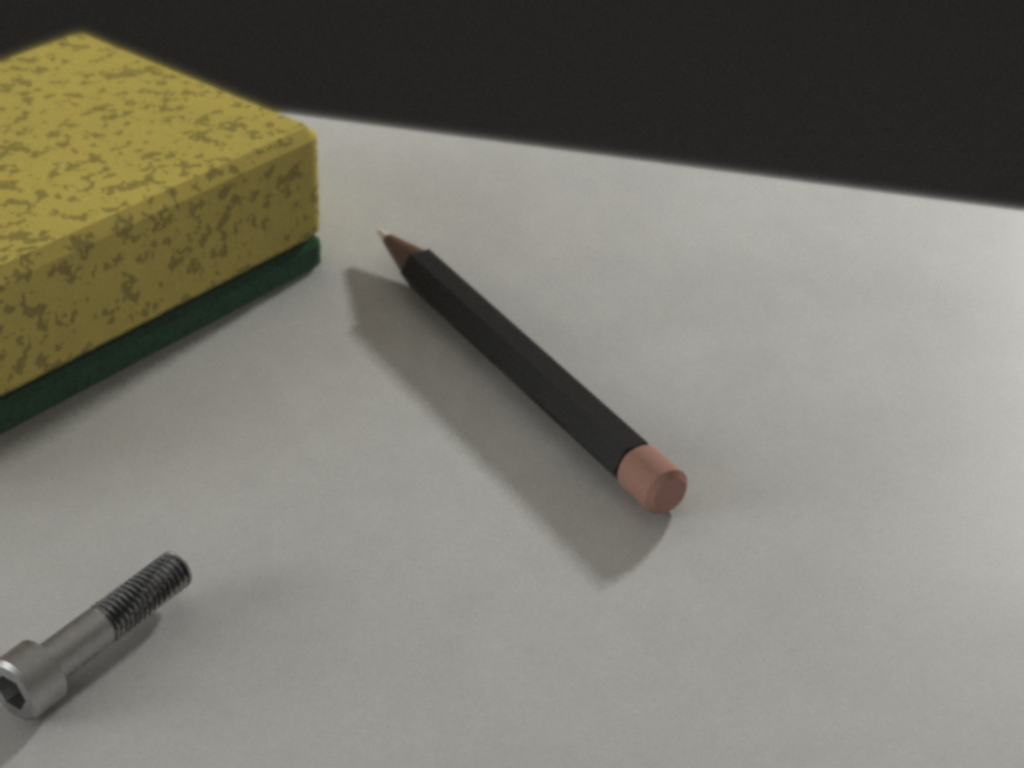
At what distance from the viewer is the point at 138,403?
305 mm

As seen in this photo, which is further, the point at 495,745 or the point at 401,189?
the point at 401,189

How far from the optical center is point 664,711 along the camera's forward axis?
0.811 feet

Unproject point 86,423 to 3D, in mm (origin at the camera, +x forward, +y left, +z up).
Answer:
(299, 69, -6)

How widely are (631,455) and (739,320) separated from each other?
5.8 centimetres

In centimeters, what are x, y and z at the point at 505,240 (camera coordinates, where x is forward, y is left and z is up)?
(35.5, 0.1, 2.8)

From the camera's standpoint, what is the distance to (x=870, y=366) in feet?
1.053

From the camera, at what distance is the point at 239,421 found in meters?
0.301

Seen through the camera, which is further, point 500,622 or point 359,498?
point 359,498

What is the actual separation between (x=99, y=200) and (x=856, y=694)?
0.478 feet

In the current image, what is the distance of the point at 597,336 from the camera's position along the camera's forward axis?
0.327 m

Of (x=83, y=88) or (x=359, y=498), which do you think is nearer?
(x=359, y=498)

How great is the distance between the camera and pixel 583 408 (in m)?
0.294

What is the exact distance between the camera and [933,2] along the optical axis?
9.540ft

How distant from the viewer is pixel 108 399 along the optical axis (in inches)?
12.03

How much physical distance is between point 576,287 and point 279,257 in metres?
0.055

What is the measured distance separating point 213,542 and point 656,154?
219.0 cm
